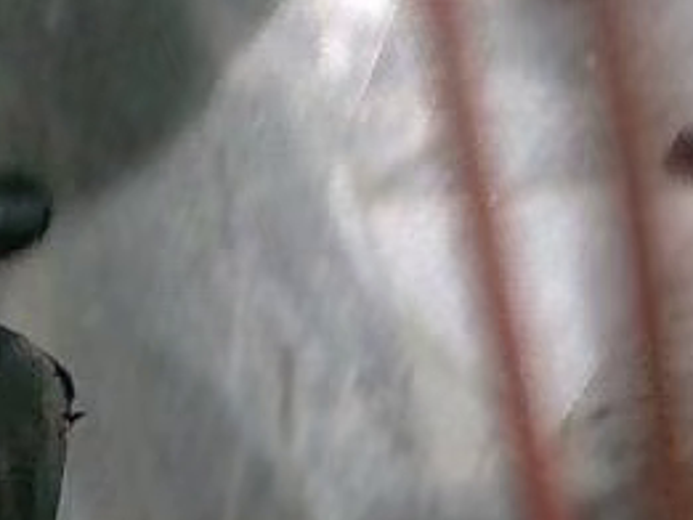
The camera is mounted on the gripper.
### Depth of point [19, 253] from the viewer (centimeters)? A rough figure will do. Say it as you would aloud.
eighty centimetres

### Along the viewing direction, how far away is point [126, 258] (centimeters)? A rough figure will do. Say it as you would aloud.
eighty-one centimetres

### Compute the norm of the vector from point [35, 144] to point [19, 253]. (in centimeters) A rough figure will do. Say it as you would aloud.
nine centimetres

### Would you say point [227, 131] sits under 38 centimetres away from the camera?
no

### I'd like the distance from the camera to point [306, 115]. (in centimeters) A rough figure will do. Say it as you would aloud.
eighty-six centimetres

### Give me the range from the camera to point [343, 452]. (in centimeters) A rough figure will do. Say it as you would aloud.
eighty centimetres

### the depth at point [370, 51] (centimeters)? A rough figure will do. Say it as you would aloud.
eighty-eight centimetres

